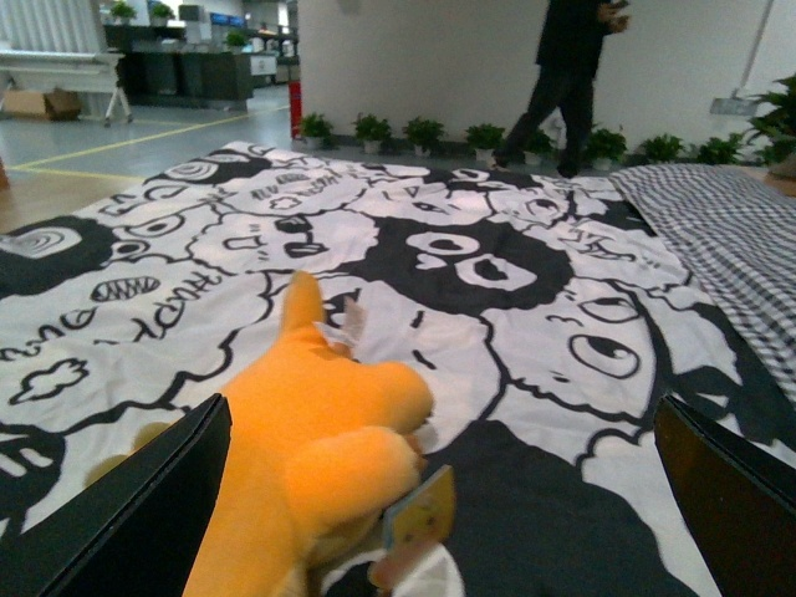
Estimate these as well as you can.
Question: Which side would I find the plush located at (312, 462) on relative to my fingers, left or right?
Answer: Should be left.

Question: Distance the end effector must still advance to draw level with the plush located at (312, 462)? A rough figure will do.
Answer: 0.11 metres from the fingertips.

